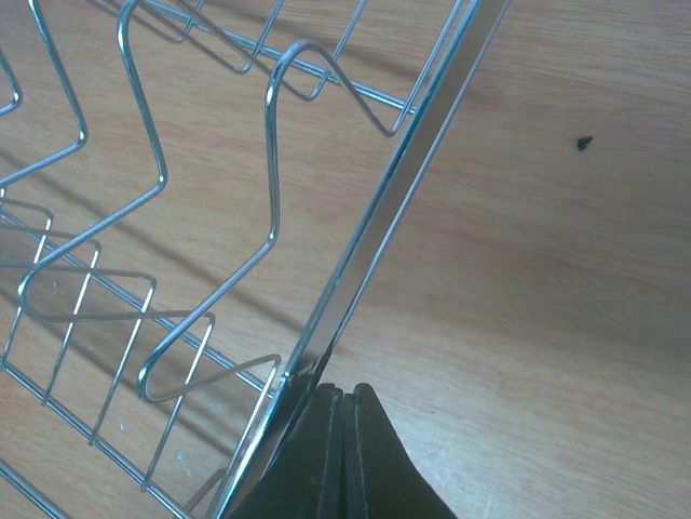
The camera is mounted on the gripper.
Taking depth into account, point <52, 21> and point <594, 475> are 31.6 cm apart.
Between point <380, 452> and point <30, 268>, the one lying at greater depth is point <30, 268>.
The camera depth at point <594, 475> is 14.6 cm.
